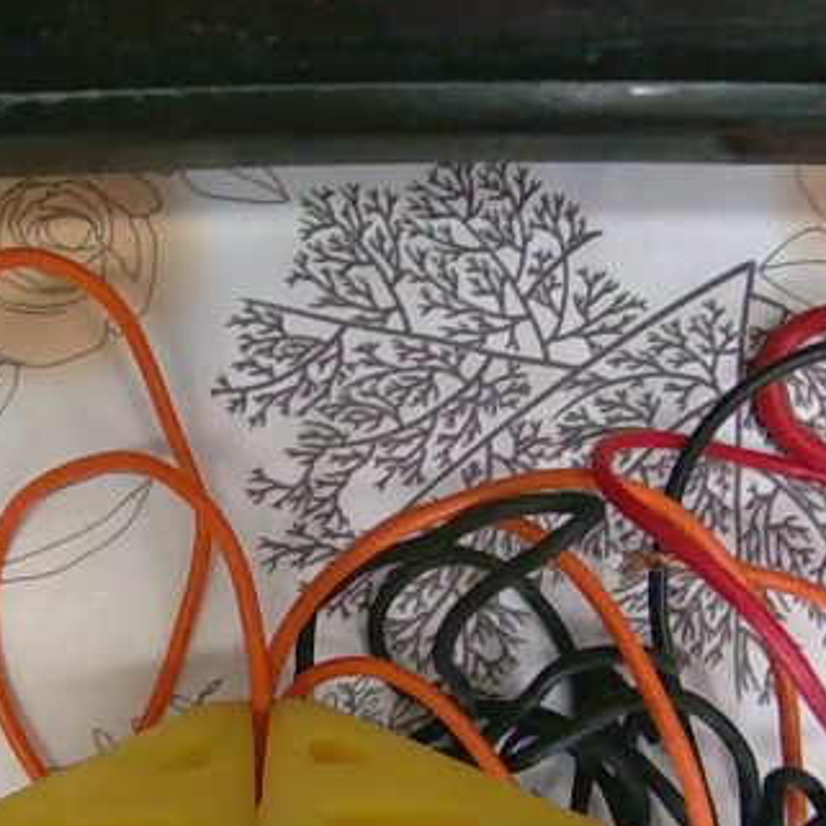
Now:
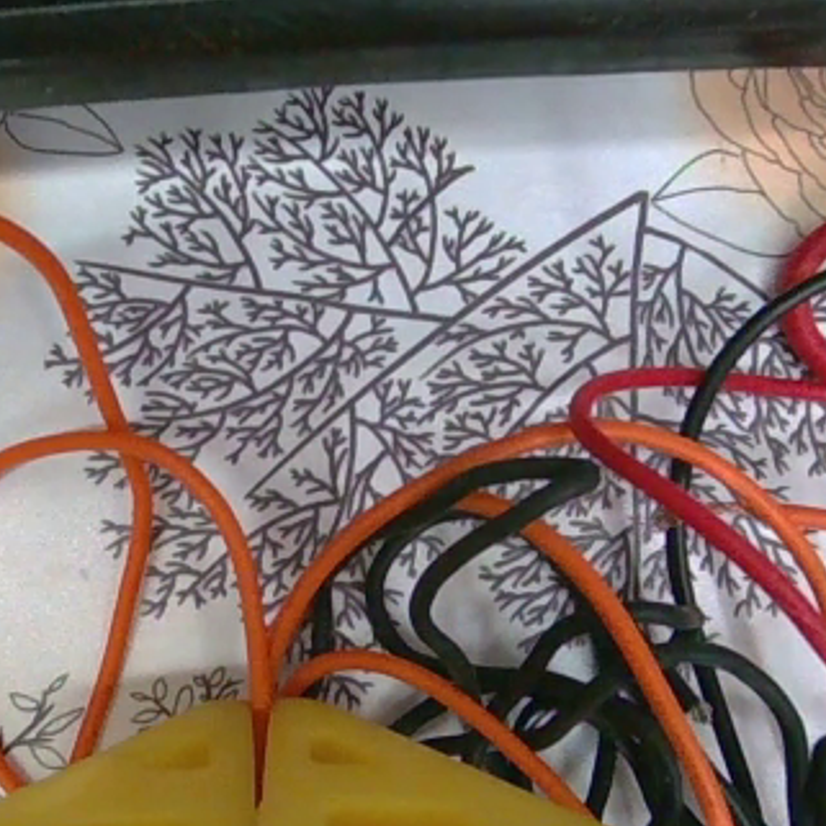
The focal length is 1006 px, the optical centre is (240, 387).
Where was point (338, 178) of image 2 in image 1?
[481, 236]
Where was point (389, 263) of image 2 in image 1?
[525, 315]
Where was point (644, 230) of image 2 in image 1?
[751, 296]
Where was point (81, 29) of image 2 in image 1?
[329, 103]
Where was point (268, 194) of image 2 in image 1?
[419, 247]
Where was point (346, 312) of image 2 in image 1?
[485, 357]
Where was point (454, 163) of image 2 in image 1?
[585, 227]
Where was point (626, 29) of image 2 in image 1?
[792, 130]
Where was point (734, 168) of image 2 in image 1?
out of view
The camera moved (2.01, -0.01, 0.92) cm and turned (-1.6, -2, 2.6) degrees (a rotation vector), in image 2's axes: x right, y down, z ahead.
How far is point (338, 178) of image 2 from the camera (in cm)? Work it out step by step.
In image 1: (481, 236)
Lens distortion: small
Without the rotation = (481, 236) rotated by (1.6, 2, -2.6) degrees = (512, 194)
Shift in x = 512 − 338 = 174 px
Pixels from centre = 512 − 240 = 272 px
Depth = (focal length × move right − pixels from centre × move ahead) ÷ shift = (1006 × 2.01 − 272 × 0.92) ÷ 174 = (2022.06 − 250.24) ÷ 174 = 1771.82 ÷ 174 = 10.2 cm
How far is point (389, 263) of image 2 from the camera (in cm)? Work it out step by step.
In image 1: (525, 315)
Lens distortion: small
Without the rotation = (525, 315) rotated by (1.6, 2, -2.6) degrees = (560, 272)
Shift in x = 560 − 389 = 171 px
Pixels from centre = 560 − 240 = 320 px
Depth = (focal length × move right − pixels from centre × move ahead) ÷ shift = (1006 × 2.01 − 320 × 0.92) ÷ 171 = (2022.06 − 294.4) ÷ 171 = 1727.66 ÷ 171 = 10.1 cm
